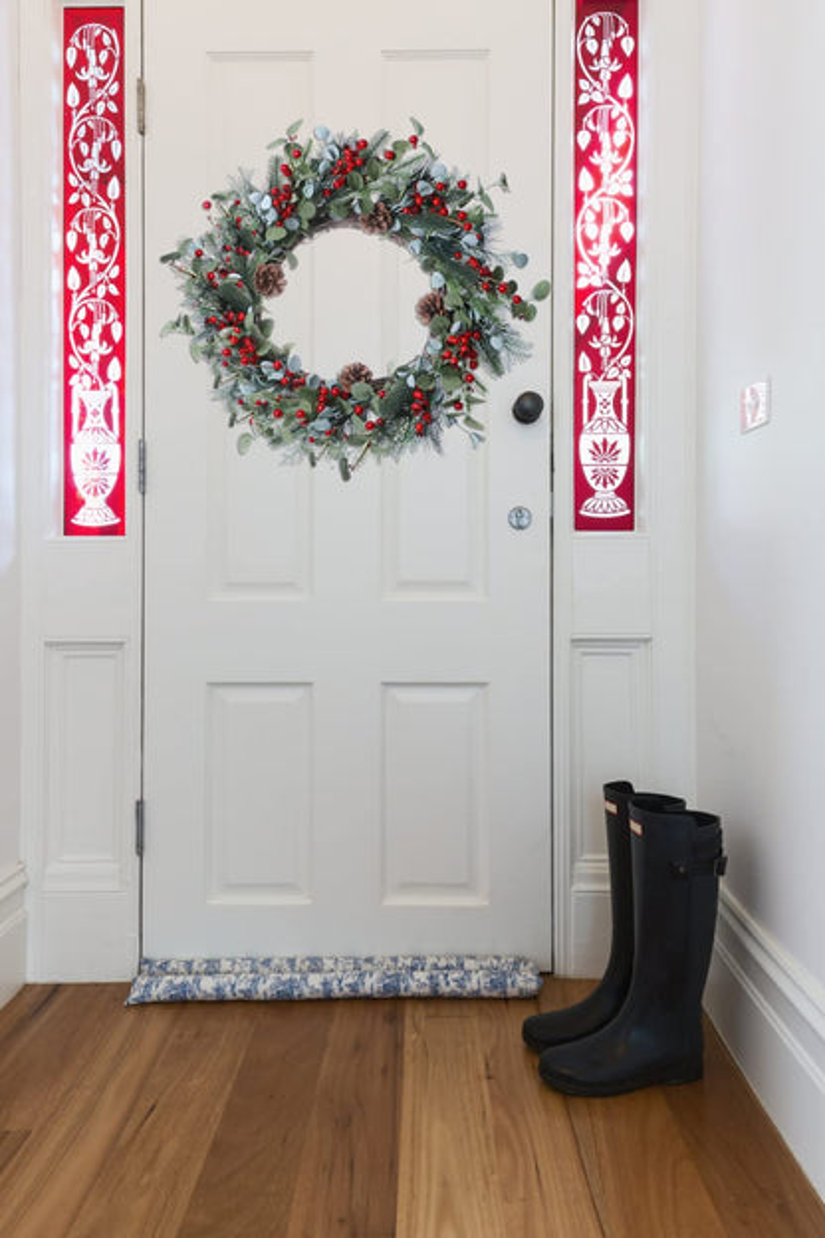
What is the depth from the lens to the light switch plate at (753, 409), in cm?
152.6
